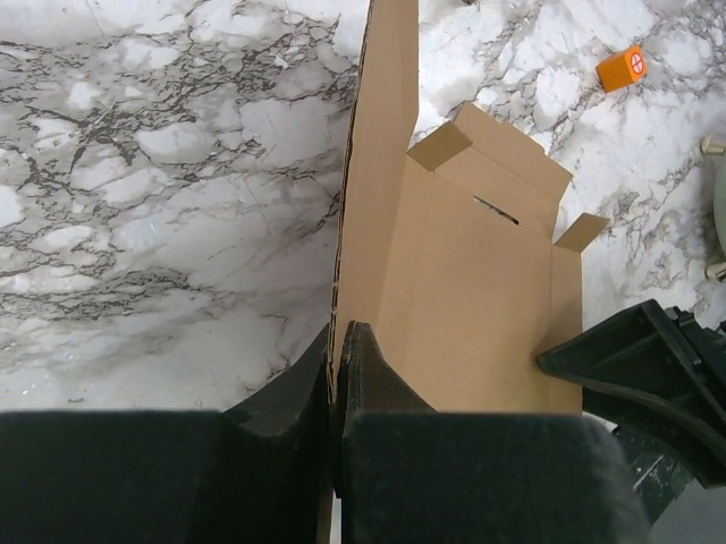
Okay, how far behind the spot at 208,519 does the spot at 556,222 sit?
A: 37 centimetres B: 57 centimetres C: 88 centimetres D: 135 centimetres
A
Roughly how far is the spot at 117,365 from the spot at 676,108 in the actual scene?
A: 184 centimetres B: 61 centimetres C: 35 centimetres D: 106 centimetres
B
Camera distance of the spot at 676,108?
A: 364 centimetres B: 51 centimetres C: 189 centimetres D: 98 centimetres
B
What's the spatial distance between the spot at 121,206 and the spot at 208,519?
A: 49 centimetres B: 24 centimetres C: 101 centimetres
B
How far is the spot at 585,397 from me, looking through this camera?
A: 34 centimetres B: 55 centimetres C: 22 centimetres D: 89 centimetres
A
Tell me the distance from the viewpoint to the spot at 121,206.
A: 15 centimetres B: 23 centimetres
B
Compute the depth of the spot at 117,365 in camera coordinates.
A: 23 centimetres B: 16 centimetres
A
